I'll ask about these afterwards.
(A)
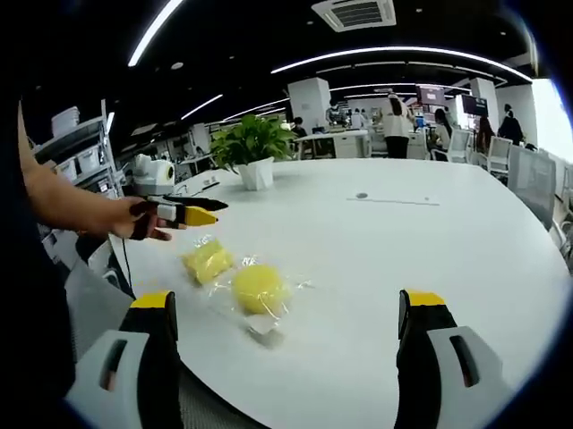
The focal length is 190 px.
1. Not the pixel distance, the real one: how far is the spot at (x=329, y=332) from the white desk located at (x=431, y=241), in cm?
27.9
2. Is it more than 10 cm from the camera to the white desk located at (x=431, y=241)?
Yes.
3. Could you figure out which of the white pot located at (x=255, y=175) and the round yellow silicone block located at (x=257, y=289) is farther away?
white pot
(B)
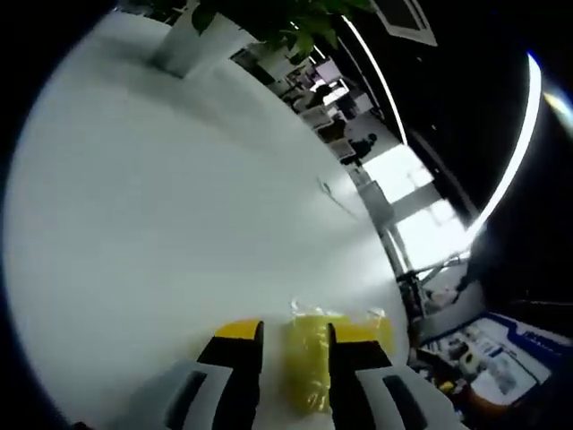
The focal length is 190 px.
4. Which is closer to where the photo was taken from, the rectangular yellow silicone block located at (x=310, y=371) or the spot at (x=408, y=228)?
rectangular yellow silicone block located at (x=310, y=371)
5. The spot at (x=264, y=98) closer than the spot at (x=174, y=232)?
No.
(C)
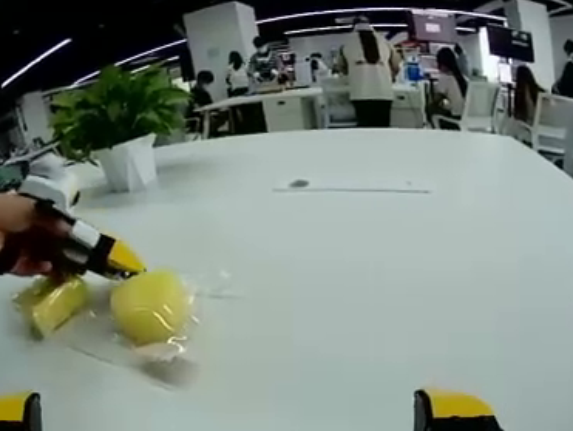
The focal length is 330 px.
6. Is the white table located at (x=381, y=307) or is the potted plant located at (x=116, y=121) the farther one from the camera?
potted plant
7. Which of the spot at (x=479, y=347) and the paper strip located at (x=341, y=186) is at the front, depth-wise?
spot at (x=479, y=347)
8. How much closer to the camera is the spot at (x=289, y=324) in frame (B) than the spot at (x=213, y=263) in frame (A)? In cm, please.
17.8
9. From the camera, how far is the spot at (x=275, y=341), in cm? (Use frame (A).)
20.7
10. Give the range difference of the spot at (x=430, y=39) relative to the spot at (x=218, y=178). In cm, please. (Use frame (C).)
190.3
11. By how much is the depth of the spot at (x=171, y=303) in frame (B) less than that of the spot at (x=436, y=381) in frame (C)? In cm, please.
12.3
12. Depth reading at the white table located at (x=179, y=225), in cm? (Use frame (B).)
12.1
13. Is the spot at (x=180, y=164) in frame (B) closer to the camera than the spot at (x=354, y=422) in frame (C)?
Yes.
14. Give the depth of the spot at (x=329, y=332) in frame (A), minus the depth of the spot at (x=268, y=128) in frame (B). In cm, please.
-17.2
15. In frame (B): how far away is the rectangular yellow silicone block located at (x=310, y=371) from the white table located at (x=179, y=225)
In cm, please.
14.8
